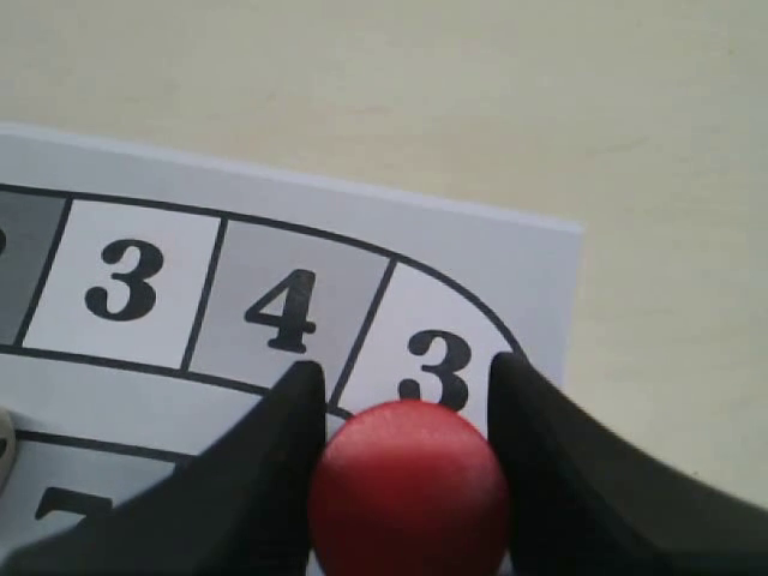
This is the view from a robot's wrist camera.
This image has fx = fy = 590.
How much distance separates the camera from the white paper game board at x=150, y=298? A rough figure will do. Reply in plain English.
17 centimetres.
